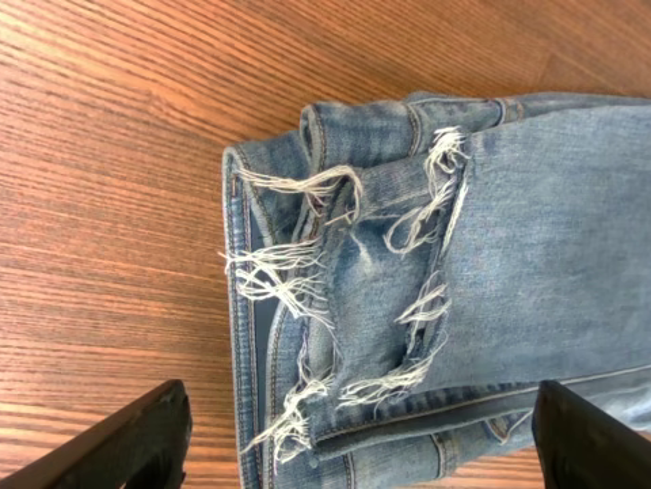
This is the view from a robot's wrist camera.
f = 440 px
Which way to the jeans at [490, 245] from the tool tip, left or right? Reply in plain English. To grasp the jeans at [490, 245], the jaws have to slide right.
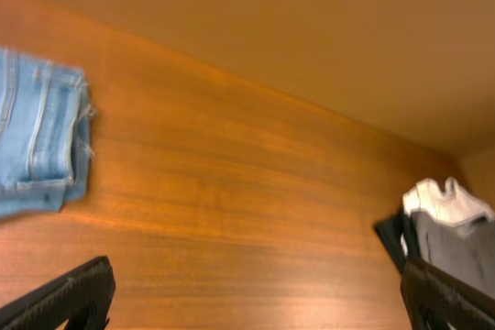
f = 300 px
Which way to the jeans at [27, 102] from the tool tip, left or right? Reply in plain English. To grasp the jeans at [27, 102], the jaws have to slide left.
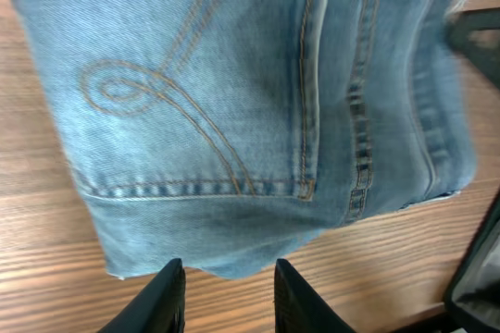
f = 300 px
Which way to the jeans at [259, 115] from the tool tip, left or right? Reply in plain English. To grasp the jeans at [259, 115], the jaws have to slide right.
